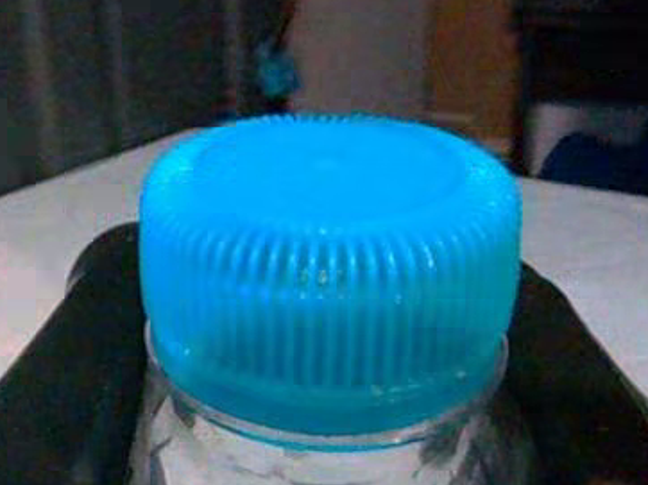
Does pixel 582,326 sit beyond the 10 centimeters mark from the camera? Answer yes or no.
no
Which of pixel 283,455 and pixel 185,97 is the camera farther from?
pixel 185,97
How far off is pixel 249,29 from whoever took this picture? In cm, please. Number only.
98.4
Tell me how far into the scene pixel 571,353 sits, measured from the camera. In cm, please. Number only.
7.1
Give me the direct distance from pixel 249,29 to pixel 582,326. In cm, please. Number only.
96.6
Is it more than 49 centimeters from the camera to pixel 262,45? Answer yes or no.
yes
